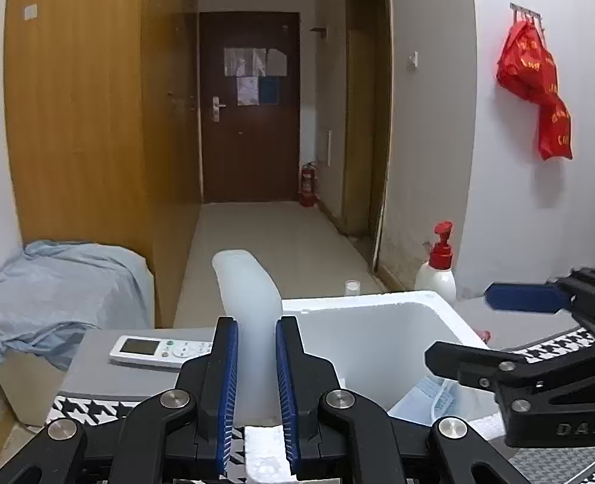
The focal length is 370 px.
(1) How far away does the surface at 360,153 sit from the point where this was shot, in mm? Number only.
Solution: 2824
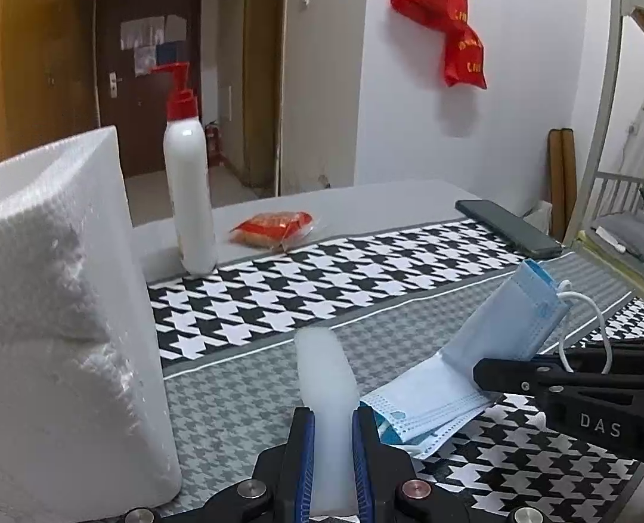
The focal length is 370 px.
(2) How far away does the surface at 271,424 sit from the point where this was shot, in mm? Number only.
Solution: 200
